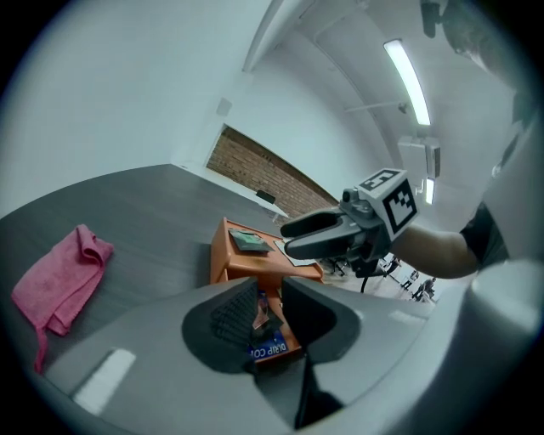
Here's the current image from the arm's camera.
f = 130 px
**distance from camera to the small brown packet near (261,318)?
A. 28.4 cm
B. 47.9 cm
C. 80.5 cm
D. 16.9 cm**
D.

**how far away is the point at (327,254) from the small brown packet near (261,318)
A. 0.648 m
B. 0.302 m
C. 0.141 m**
C.

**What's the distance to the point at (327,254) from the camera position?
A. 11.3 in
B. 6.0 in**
B.

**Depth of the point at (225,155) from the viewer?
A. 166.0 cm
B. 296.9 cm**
A.

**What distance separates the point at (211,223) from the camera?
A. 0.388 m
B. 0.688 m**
A.

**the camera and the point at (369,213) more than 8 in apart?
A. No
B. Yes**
A.

